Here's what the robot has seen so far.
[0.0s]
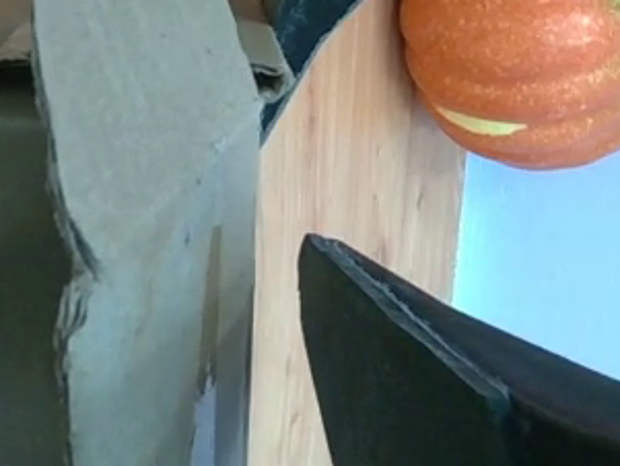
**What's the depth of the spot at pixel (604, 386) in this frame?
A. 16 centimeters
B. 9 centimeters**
B. 9 centimeters

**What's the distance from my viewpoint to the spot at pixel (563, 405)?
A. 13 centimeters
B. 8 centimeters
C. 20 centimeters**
B. 8 centimeters

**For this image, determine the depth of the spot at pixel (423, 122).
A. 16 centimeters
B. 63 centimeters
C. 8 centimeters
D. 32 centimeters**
B. 63 centimeters

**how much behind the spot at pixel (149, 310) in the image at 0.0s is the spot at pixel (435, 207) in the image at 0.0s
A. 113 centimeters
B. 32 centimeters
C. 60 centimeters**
C. 60 centimeters

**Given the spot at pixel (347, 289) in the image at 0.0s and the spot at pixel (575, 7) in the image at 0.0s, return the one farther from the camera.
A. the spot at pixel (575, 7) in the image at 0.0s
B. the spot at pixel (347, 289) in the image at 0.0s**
A. the spot at pixel (575, 7) in the image at 0.0s

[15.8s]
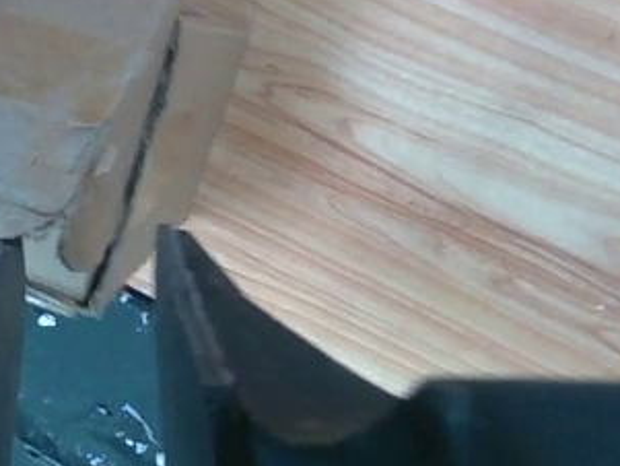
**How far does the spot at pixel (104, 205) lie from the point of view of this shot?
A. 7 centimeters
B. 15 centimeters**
B. 15 centimeters

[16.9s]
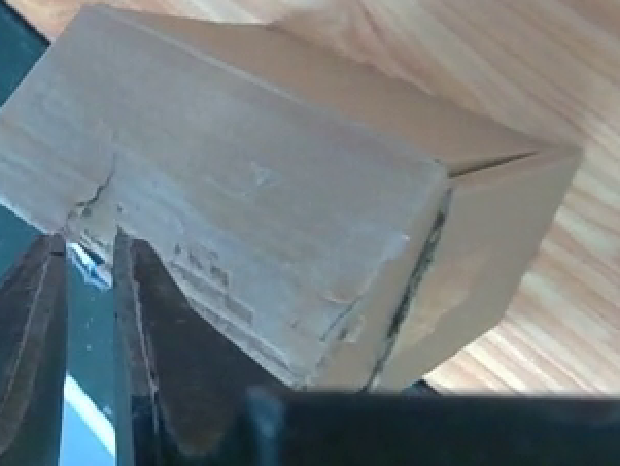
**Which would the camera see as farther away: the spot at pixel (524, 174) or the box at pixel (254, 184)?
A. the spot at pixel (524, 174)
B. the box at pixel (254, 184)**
A. the spot at pixel (524, 174)

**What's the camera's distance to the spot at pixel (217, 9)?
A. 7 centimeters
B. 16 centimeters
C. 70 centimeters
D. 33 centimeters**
D. 33 centimeters

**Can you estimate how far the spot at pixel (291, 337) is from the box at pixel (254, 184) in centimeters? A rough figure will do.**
3 centimeters

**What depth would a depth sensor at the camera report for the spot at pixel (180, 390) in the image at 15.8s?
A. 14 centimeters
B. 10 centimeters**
B. 10 centimeters

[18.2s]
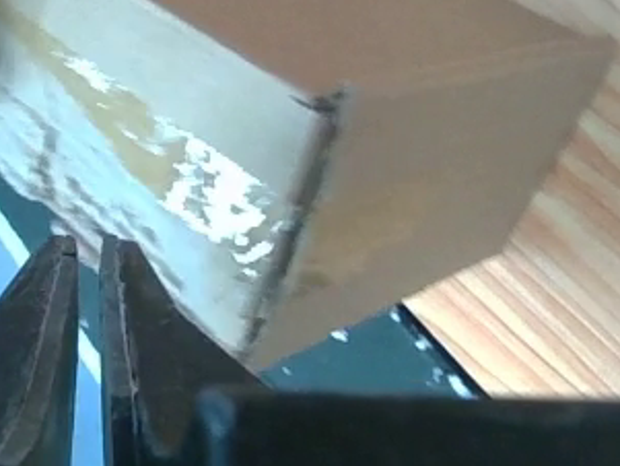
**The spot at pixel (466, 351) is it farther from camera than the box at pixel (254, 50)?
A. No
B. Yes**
B. Yes

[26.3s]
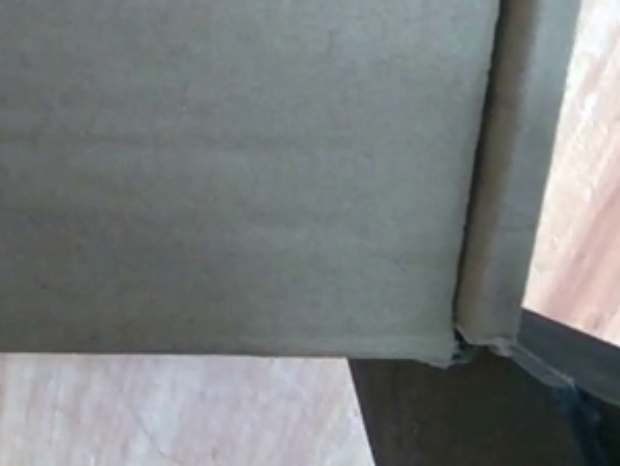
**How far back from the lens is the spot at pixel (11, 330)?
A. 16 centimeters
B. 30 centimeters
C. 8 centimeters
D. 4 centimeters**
C. 8 centimeters

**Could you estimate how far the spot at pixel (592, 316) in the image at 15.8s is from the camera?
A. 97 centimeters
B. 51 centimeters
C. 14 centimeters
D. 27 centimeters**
D. 27 centimeters

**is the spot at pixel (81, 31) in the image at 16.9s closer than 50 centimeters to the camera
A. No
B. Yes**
B. Yes

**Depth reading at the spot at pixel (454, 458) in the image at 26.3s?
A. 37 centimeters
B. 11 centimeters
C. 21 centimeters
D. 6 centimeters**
B. 11 centimeters

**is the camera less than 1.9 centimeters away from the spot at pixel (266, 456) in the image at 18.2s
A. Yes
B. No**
B. No

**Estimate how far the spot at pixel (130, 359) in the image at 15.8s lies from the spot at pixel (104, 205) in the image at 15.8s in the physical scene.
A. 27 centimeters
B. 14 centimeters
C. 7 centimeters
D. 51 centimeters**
B. 14 centimeters

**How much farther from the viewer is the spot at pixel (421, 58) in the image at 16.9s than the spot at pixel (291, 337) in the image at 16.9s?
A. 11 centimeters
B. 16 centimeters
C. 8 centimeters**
A. 11 centimeters

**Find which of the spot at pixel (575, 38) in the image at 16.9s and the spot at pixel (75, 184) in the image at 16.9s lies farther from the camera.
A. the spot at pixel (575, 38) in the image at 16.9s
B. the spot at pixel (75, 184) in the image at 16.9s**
A. the spot at pixel (575, 38) in the image at 16.9s

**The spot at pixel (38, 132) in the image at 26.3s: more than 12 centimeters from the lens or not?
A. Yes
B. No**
B. No

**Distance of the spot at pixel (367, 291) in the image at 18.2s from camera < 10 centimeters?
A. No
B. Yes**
A. No

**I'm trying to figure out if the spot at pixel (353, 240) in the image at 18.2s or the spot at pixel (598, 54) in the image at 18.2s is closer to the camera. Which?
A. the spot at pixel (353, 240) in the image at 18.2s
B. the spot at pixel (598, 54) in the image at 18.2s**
A. the spot at pixel (353, 240) in the image at 18.2s

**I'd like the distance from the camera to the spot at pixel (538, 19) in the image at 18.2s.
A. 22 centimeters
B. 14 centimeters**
A. 22 centimeters

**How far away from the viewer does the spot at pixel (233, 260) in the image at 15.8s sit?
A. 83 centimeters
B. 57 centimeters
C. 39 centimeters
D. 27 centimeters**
D. 27 centimeters

